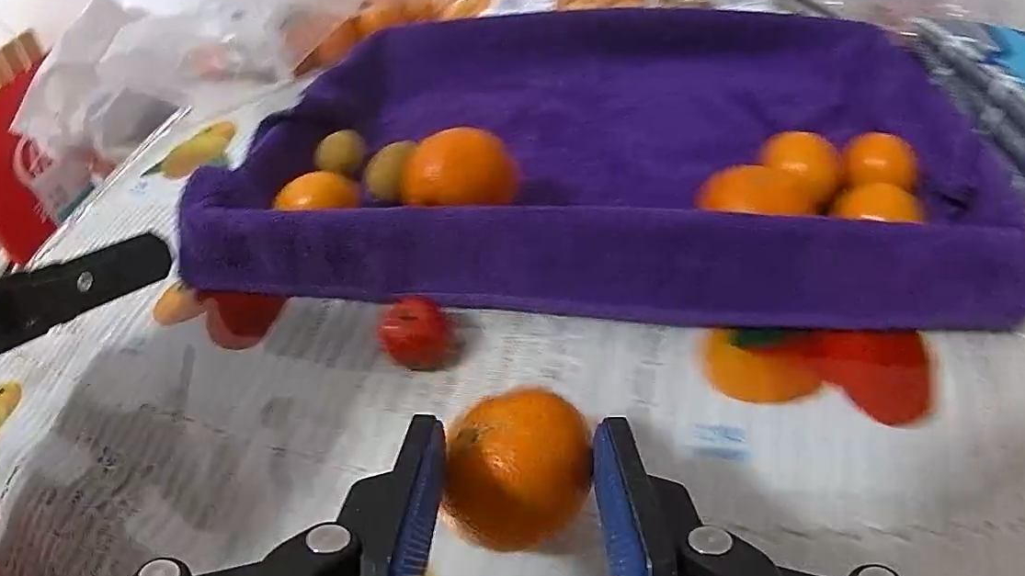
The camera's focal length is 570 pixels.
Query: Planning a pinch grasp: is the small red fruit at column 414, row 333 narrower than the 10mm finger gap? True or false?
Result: False.
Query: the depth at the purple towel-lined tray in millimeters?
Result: 284mm.
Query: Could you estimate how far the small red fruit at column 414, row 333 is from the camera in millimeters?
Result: 176mm.
